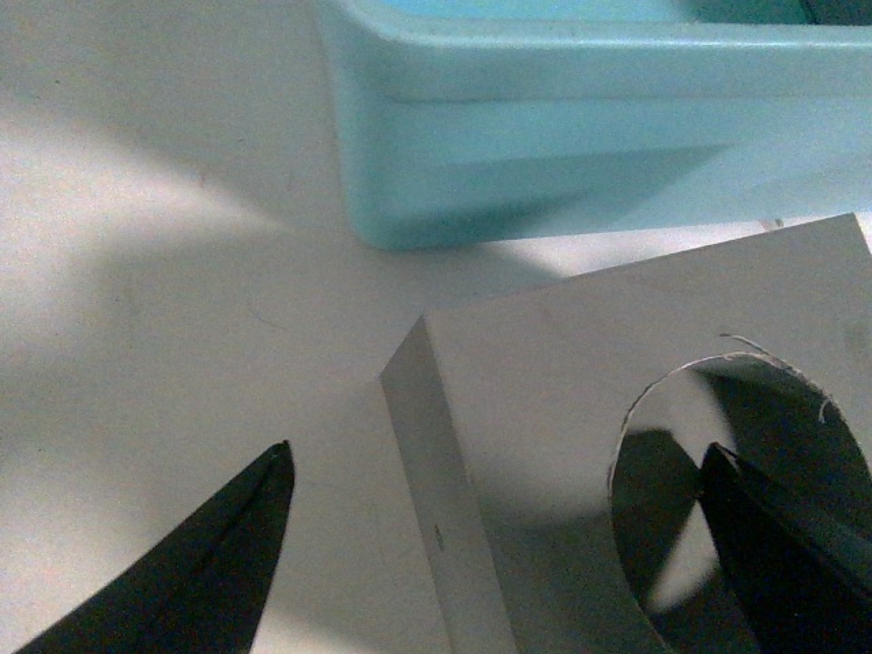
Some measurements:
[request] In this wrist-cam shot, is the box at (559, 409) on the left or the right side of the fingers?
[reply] Right.
